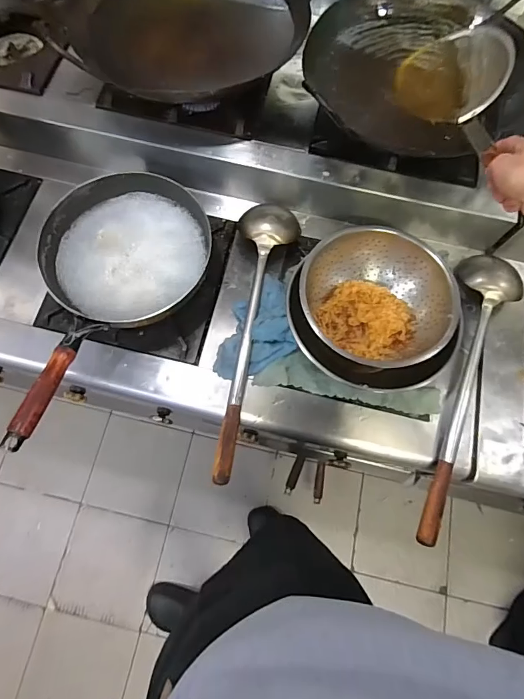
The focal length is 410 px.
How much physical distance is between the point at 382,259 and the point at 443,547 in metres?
1.122

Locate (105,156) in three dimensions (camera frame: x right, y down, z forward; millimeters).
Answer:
(-335, -413, 858)

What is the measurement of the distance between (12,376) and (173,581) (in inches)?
34.90

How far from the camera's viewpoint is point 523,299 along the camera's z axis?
0.764 metres

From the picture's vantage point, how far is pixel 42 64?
723mm

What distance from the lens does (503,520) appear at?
1.410m

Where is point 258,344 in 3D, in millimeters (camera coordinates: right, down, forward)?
(-7, -10, 720)

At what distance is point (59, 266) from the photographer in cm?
70.5

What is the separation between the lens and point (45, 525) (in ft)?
4.529

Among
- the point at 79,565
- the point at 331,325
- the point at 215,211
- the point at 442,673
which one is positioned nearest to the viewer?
the point at 442,673

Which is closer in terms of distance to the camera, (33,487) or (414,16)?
(414,16)

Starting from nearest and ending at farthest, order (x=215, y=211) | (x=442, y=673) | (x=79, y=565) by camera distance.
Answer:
(x=442, y=673)
(x=215, y=211)
(x=79, y=565)

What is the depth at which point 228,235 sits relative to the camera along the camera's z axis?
80.5cm

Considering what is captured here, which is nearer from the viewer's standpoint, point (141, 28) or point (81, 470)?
point (141, 28)

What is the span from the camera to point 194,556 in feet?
4.603

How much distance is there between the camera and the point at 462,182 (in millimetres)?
708

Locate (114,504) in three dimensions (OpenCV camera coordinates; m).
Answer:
(-0.494, 0.515, 1.396)

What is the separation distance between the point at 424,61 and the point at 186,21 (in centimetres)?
46.3

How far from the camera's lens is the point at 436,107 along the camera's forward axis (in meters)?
0.690

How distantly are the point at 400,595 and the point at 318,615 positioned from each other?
1.165 meters

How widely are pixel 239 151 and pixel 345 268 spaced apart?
287mm

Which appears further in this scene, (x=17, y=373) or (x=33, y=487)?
(x=33, y=487)

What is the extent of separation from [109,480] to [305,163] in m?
1.189
